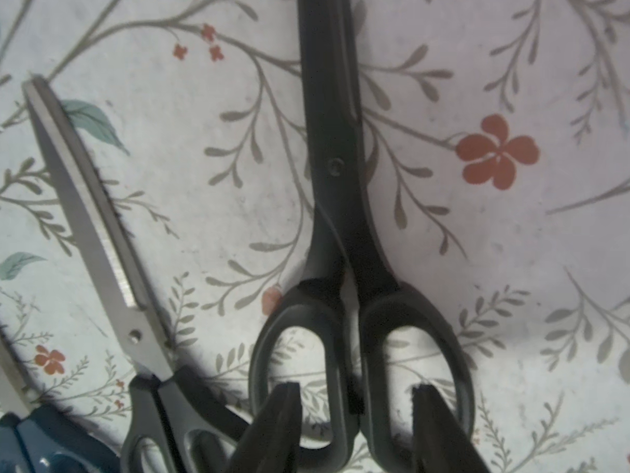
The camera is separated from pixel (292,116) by 3.8in.
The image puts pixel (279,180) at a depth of 4.1in.
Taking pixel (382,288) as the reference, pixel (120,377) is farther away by 1.8in.
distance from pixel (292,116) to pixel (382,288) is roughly 2.1in
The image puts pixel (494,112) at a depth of 3.2in.
